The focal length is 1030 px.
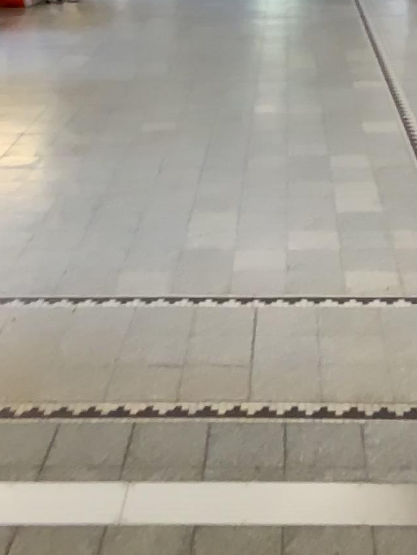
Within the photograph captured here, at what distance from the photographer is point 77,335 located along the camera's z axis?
10.8ft

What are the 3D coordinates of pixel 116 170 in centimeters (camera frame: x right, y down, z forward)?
(-42, -49, 473)

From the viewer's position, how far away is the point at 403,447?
2.64m

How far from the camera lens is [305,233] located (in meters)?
4.00

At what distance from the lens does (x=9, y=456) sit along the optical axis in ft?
8.77

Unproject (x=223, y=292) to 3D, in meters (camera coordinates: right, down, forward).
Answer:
(0.05, 0.05, 3.56)

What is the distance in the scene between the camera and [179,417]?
2818 mm

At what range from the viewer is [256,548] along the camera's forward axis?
7.63 ft

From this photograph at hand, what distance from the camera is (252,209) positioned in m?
4.25

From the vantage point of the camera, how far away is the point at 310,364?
10.1 feet

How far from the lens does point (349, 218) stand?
411cm
